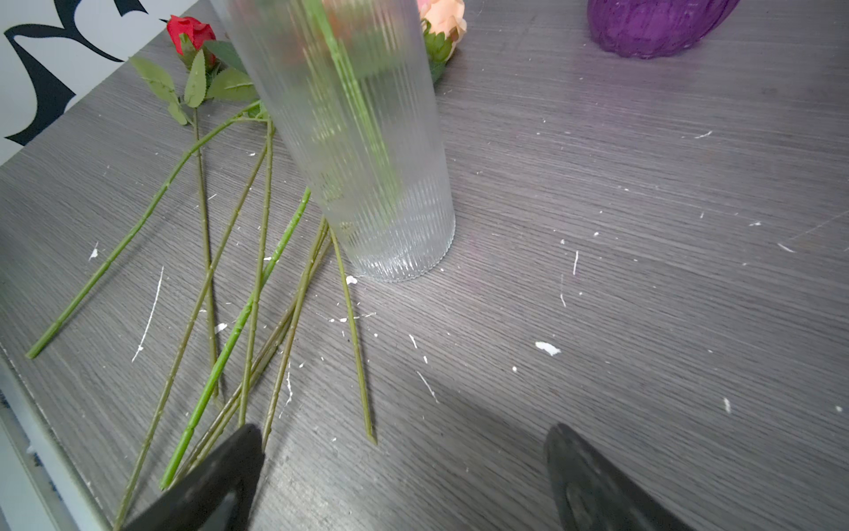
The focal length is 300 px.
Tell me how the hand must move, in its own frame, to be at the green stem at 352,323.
left by 3.4 centimetres, down by 3.3 centimetres, forward by 10.2 centimetres
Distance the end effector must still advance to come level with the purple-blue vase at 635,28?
24.0 centimetres
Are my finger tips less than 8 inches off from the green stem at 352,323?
yep
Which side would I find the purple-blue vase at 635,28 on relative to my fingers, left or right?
right
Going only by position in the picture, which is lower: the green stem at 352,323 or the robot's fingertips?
the robot's fingertips
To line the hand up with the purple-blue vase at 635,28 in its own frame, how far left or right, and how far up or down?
right by 19.3 centimetres, up by 14.4 centimetres
